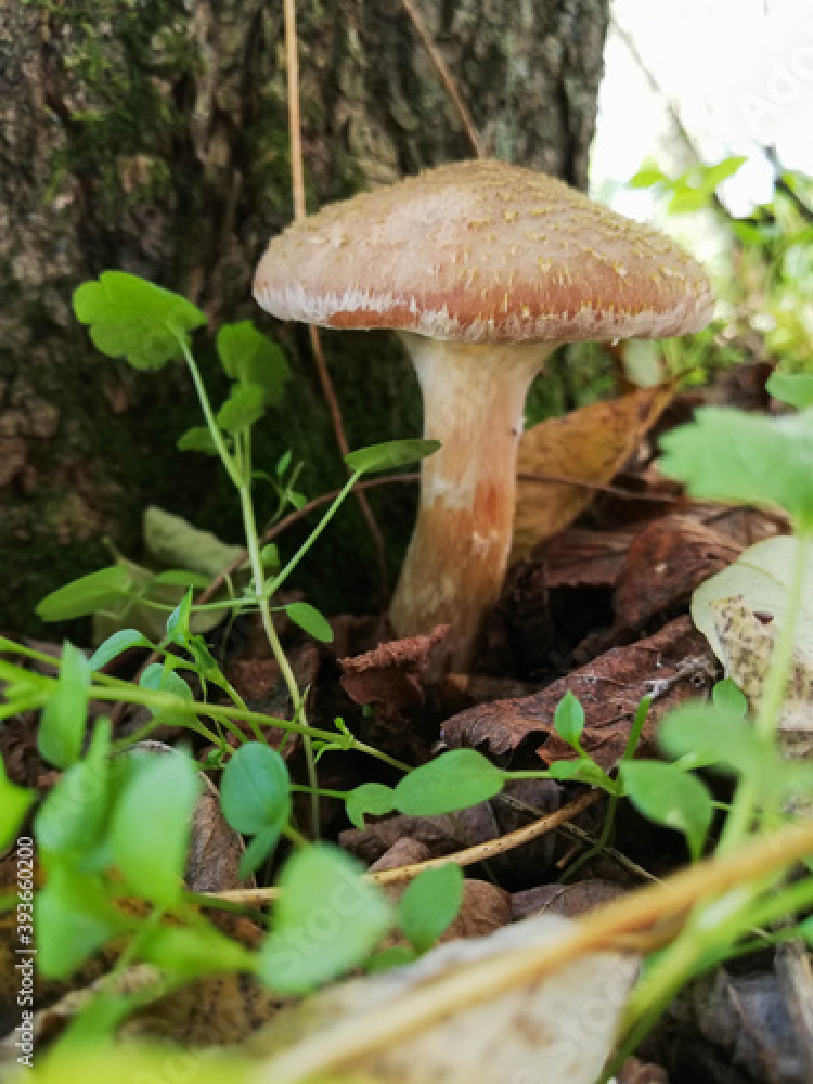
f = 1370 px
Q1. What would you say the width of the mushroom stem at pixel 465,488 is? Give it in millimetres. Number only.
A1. 17

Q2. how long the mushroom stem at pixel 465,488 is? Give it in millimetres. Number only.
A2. 58

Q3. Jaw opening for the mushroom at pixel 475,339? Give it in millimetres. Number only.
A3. 76

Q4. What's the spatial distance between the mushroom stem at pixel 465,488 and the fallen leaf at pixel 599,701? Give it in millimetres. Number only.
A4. 60

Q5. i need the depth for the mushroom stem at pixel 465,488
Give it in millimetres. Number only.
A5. 245

